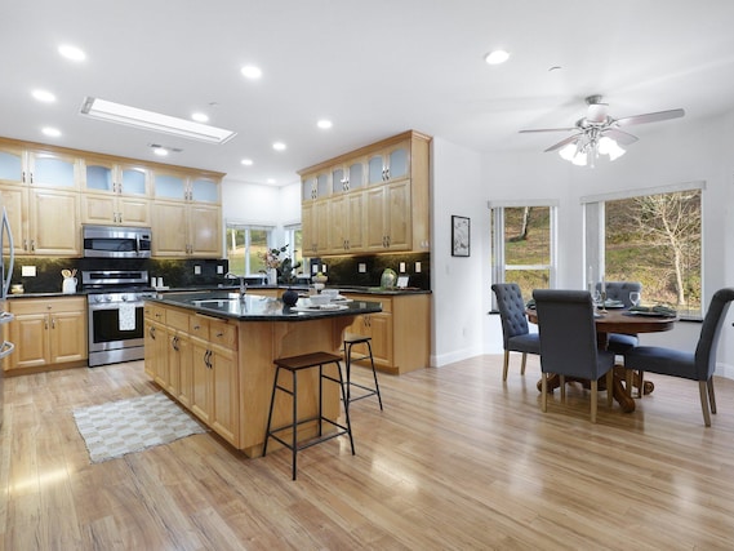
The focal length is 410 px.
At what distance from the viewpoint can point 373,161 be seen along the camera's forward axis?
16.9ft

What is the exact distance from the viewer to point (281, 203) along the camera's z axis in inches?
296

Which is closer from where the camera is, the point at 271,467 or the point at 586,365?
the point at 271,467

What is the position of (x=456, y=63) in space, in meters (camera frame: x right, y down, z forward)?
(0.67, -1.59, 3.05)

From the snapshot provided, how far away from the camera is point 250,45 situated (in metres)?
2.81

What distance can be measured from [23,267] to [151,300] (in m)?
2.70

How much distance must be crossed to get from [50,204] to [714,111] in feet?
24.4

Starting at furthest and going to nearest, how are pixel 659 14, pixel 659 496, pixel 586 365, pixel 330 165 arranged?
pixel 330 165 → pixel 586 365 → pixel 659 14 → pixel 659 496

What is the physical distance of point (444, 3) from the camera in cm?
236

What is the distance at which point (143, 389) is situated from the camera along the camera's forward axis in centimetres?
400

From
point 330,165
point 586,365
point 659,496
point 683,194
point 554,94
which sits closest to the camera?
point 659,496

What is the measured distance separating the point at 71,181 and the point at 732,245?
24.8ft

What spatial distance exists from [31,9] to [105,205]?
131 inches

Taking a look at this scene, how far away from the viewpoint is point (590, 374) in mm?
3002

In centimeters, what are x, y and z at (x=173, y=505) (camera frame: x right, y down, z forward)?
(-96, 114, 204)

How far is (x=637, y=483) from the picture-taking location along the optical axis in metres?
2.18

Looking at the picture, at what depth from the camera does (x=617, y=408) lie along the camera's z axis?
132 inches

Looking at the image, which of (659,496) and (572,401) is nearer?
(659,496)

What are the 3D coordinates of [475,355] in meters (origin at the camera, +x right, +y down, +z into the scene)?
(1.41, 1.04, 5.29)

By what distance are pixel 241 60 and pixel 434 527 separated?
320 cm

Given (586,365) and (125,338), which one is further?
(125,338)

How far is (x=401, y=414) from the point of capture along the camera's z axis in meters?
3.25

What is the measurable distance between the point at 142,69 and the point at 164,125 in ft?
4.76
